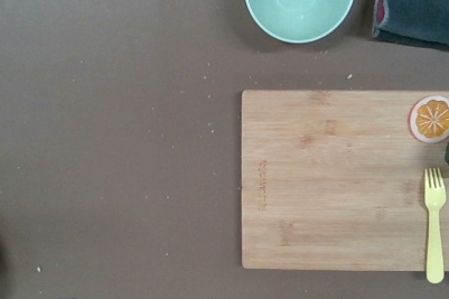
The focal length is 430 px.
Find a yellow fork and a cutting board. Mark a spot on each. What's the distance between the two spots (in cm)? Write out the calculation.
Yellow fork: pixel (433, 178), depth ≈ 53.9 cm
Cutting board: pixel (334, 164), depth ≈ 54.6 cm
Difference across the image ≈ 12.5 cm
Depth difference = 54.6 − 53.9 = 0.7 cm
Distance = √(difference across the image² + depth difference²) = √(12.5² + 0.7²) = 12.5 cm
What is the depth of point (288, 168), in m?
0.551
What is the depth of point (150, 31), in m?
0.536
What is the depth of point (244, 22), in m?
0.528
